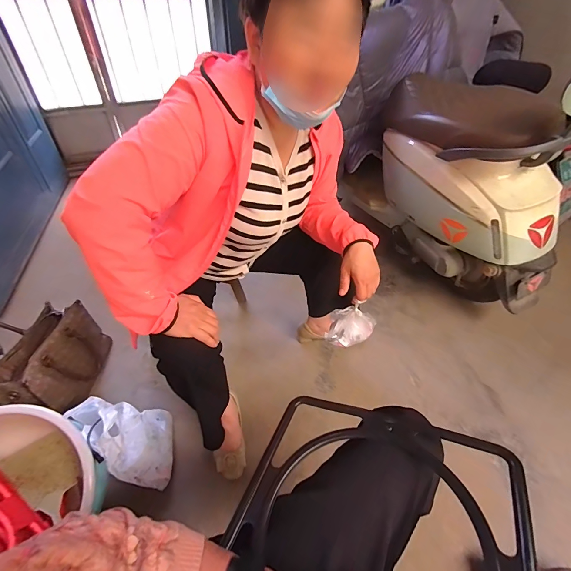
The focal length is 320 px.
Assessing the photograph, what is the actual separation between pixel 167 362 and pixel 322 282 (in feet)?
1.72

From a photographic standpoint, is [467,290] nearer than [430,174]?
No

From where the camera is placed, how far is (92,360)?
1.04 m

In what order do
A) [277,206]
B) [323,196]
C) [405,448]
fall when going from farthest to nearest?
[323,196] > [277,206] > [405,448]

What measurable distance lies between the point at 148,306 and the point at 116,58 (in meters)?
2.15

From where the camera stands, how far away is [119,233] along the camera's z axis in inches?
18.76

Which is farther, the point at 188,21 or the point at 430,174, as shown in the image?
the point at 188,21

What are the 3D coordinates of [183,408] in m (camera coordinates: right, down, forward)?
(-0.328, 0.396, 1.030)

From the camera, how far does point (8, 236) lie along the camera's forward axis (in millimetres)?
1493

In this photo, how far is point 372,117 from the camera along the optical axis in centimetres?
137.8

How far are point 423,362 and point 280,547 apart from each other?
0.88 meters

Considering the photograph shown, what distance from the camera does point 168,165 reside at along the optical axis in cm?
47.9

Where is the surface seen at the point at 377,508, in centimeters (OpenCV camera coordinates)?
(11.7, 28.2, 40.5)

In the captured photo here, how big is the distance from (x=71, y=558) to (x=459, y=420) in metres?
1.04

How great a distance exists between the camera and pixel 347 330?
0.79 metres

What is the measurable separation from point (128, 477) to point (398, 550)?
70.0cm

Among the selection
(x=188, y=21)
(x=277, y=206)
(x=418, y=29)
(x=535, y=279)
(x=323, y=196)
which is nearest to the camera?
(x=277, y=206)

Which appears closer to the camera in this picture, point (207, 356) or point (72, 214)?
point (72, 214)

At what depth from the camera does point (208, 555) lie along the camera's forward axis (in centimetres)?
33.4

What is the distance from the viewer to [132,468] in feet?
2.61

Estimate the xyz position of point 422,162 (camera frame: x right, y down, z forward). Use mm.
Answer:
(458, -411, 1065)

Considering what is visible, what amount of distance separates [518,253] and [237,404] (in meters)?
0.96

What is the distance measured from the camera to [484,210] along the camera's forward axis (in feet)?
3.05
